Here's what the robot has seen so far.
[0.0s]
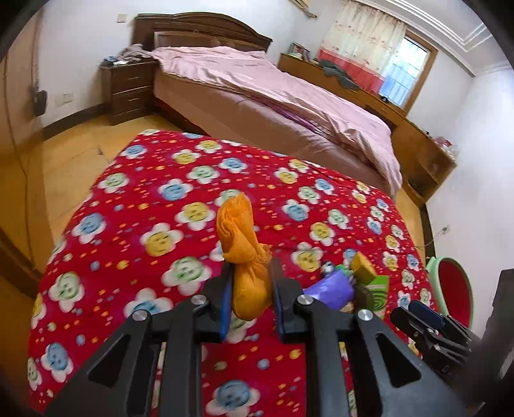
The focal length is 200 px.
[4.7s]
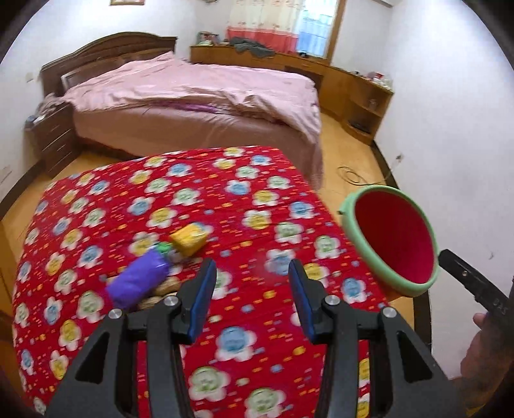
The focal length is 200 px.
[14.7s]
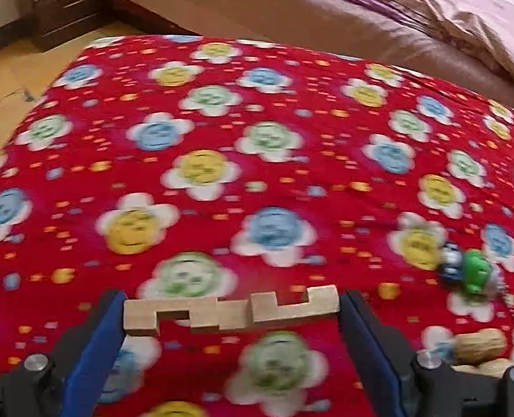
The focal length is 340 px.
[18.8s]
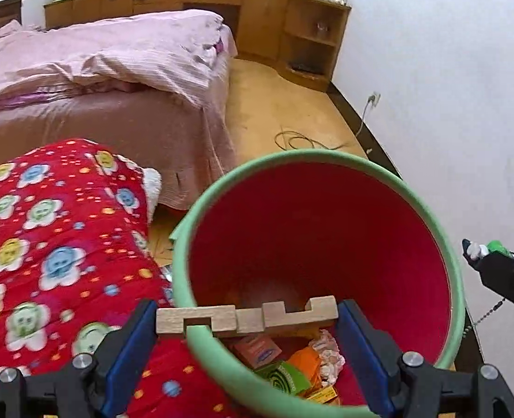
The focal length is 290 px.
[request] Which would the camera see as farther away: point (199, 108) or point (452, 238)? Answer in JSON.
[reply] {"result": "point (452, 238)"}
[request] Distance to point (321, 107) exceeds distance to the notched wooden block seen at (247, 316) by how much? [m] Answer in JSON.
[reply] {"result_m": 1.892}
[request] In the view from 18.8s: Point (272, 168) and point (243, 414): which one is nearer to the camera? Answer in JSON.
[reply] {"result": "point (243, 414)"}
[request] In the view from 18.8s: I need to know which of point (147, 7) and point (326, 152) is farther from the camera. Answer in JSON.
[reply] {"result": "point (147, 7)"}
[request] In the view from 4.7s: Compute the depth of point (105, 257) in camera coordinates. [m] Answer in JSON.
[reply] {"result_m": 0.199}
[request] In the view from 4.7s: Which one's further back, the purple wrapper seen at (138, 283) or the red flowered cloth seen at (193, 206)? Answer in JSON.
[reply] {"result": "red flowered cloth"}
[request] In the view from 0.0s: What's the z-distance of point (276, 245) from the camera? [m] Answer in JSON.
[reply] {"result_m": 0.219}
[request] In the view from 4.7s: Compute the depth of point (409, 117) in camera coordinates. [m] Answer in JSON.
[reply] {"result_m": 1.250}
